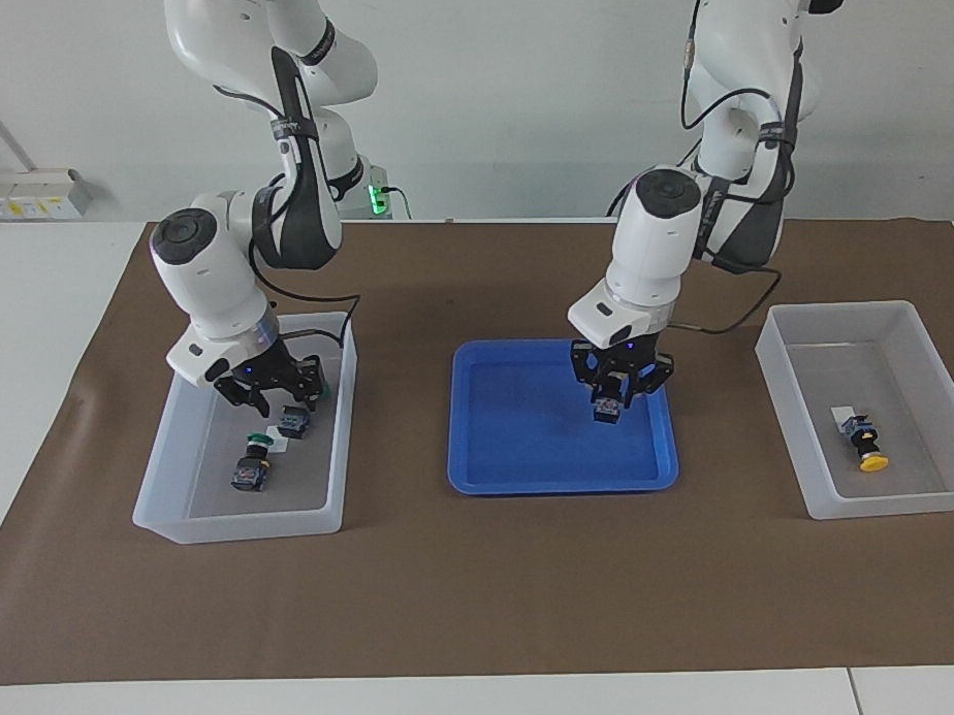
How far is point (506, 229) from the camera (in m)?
1.238
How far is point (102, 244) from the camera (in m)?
1.181
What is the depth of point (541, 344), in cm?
104.4
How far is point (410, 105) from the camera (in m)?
1.734
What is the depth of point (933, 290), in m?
1.165
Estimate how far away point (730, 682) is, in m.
0.779
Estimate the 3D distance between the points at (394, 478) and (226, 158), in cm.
136.4
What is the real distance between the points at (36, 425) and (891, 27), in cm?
201.6
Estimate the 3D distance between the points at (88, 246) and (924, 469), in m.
1.485
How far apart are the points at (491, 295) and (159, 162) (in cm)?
131.6
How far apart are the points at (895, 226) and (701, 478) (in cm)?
70.7
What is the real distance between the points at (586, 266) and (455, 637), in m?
0.669
